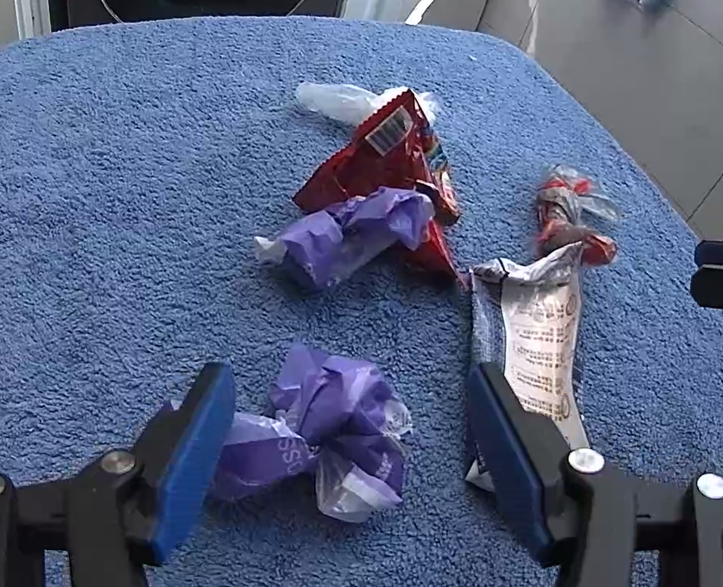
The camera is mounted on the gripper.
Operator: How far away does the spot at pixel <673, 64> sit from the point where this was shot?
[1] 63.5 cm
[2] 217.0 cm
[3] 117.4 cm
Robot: 1
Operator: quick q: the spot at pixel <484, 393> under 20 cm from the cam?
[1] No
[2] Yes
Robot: 2
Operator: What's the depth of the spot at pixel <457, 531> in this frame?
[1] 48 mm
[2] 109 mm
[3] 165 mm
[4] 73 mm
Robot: 3
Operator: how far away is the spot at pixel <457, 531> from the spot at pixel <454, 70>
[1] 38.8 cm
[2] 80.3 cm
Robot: 1
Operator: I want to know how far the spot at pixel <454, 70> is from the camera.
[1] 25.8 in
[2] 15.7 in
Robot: 2
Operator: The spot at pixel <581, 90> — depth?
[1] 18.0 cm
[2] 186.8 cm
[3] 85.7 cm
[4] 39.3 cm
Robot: 3
